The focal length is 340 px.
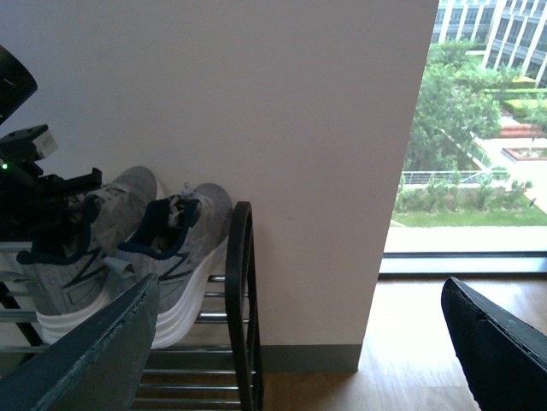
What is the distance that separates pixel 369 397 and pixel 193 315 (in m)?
0.627

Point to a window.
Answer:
[487,128]

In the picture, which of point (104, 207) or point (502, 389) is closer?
point (502, 389)

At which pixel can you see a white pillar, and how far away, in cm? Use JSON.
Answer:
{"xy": [325, 171], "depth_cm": 52.3}

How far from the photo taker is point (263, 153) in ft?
1.660

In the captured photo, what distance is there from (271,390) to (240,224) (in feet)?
1.868

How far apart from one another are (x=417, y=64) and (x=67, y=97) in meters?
0.470

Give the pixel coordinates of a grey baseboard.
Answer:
[312, 354]

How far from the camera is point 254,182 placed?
0.532 meters

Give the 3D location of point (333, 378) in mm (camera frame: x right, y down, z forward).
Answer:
(150, 422, 844)

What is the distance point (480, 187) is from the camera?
101.0 cm

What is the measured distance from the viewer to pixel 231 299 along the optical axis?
388mm

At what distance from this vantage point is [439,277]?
1148mm

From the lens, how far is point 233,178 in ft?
1.731

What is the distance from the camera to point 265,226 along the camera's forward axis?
57.6 centimetres

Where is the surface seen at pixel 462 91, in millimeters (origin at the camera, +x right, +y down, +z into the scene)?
(466, -291, 831)

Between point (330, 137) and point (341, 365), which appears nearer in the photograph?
point (330, 137)

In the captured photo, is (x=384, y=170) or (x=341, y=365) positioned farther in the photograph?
(x=341, y=365)

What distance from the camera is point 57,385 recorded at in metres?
0.060

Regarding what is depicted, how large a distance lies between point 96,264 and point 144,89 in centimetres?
25.1
